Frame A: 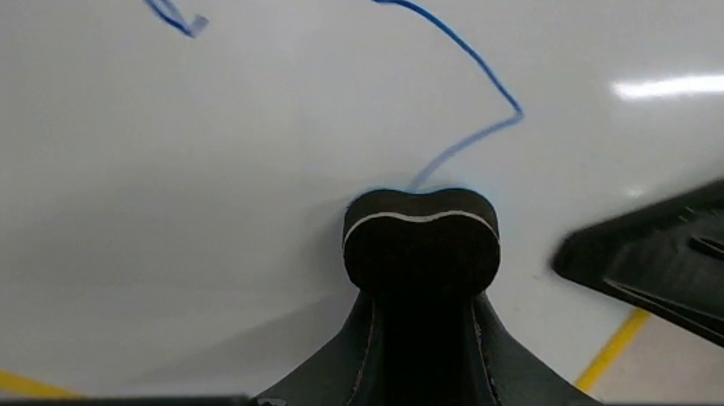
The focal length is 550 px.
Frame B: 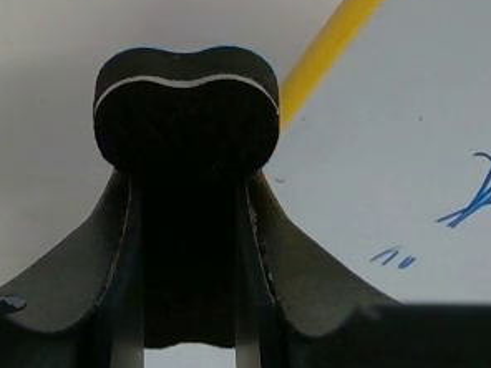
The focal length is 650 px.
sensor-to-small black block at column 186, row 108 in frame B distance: 0.129m.
